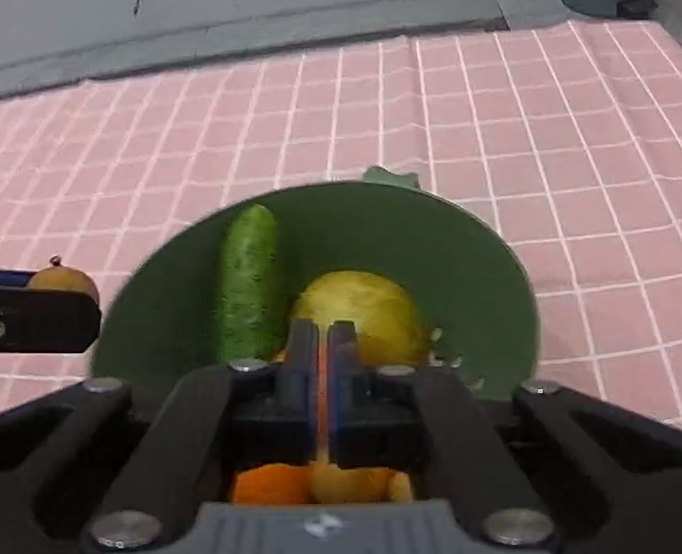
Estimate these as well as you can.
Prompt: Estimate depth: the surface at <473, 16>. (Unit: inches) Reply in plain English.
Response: The distance between the lens and the surface at <473, 16> is 61.3 in.

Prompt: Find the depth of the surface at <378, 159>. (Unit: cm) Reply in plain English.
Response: The camera is separated from the surface at <378, 159> by 49.6 cm.

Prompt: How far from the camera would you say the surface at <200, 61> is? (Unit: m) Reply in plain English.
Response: The surface at <200, 61> is at a depth of 1.627 m.

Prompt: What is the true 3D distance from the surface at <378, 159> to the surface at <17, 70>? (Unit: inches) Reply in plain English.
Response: The direct distance between the surface at <378, 159> and the surface at <17, 70> works out to 69.3 in.

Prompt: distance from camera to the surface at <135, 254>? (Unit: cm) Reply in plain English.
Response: Looking through the camera, the surface at <135, 254> is about 46.2 cm away.

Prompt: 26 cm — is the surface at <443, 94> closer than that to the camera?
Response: No.

